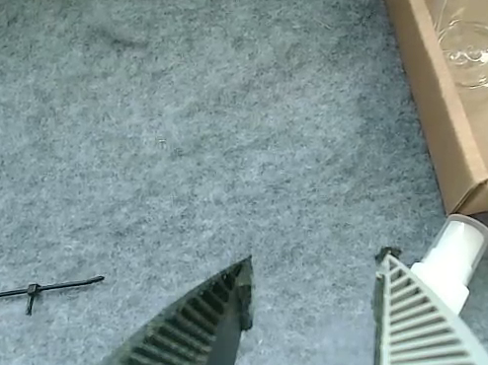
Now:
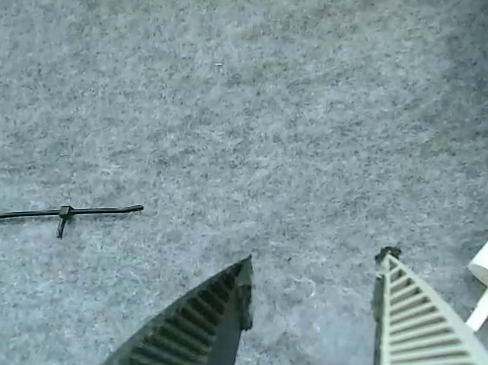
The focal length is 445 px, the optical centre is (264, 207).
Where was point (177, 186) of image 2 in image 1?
[133, 255]
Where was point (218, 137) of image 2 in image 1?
[166, 206]
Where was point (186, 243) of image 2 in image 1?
[144, 306]
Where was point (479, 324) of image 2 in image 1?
hidden
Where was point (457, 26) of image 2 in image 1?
[364, 87]
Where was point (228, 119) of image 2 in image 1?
[174, 189]
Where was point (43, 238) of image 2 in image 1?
[14, 316]
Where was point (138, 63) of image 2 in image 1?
[91, 146]
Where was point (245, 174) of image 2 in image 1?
[193, 236]
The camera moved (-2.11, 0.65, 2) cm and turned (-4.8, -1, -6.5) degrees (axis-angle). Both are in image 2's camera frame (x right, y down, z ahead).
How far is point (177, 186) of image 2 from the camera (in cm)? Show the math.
Same point in image 1: (133, 255)
Lens distortion: small
Corrected for the turn = (133, 255) rotated by (4.8, 1, 6.5) degrees = (139, 203)
Disparity in x = 139 - 177 = -38 px
Pixels from centre = 139 - 264 = -125 px
Depth = (focal length · move right - pixels from centre · move ahead) / disparity = (445 · (-2.11) - (-125) · 2) / (-38) = (-938.95 - (-250)) / (-38) = -688.95 / (-38) = 18.1 cm
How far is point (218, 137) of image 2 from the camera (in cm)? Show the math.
Same point in image 1: (166, 206)
Lens distortion: small
Corrected for the turn = (166, 206) rotated by (4.8, 1, 6.5) degrees = (177, 158)
Disparity in x = 177 - 218 = -41 px
Pixels from centre = 177 - 264 = -87 px
Depth = (focal length · move right - pixels from centre · move ahead) / disparity = (445 · (-2.11) - (-87) · 2) / (-41) = (-938.95 - (-174)) / (-41) = -764.95 / (-41) = 18.7 cm
